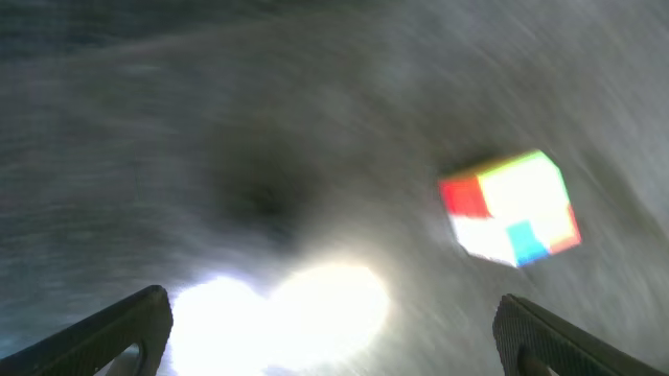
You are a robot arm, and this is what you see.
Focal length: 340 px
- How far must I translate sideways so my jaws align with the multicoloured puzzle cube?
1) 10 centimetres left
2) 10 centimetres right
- 2
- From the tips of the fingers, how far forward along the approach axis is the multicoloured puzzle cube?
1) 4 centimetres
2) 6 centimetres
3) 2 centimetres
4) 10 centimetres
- 4
